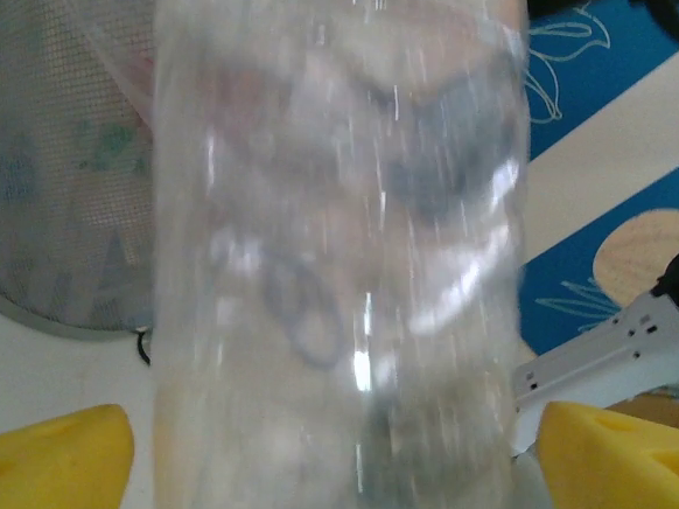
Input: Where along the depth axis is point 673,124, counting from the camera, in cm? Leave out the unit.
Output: 58.1
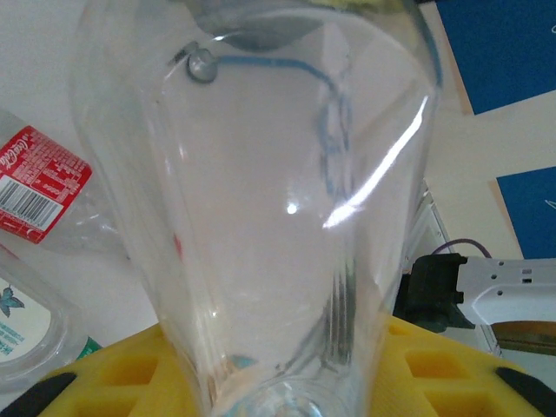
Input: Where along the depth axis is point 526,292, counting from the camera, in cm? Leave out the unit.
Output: 33.2
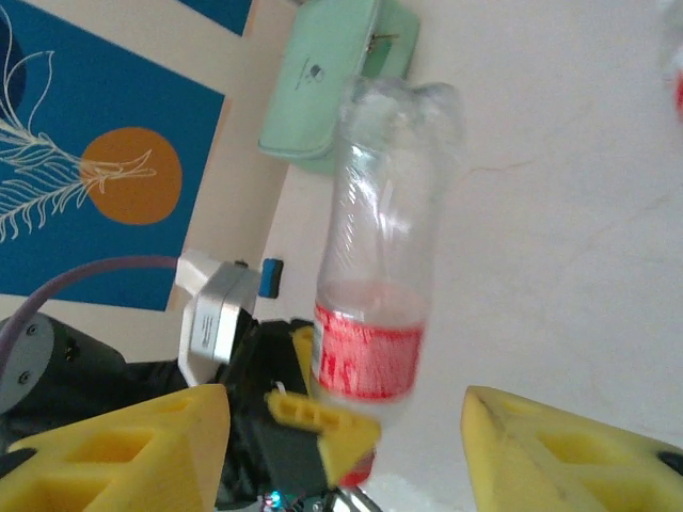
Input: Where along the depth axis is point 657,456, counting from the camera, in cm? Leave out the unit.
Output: 6.3
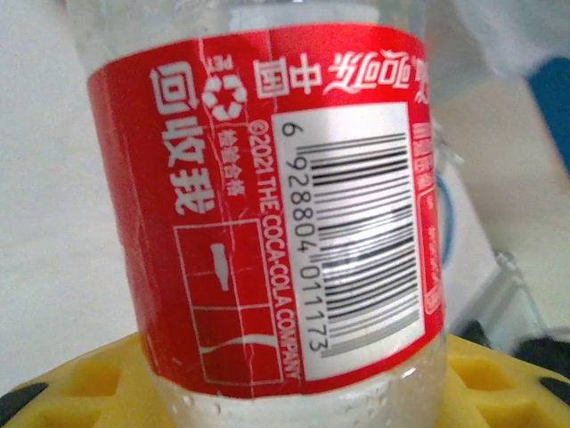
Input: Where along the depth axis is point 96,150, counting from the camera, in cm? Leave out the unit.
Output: 26.9
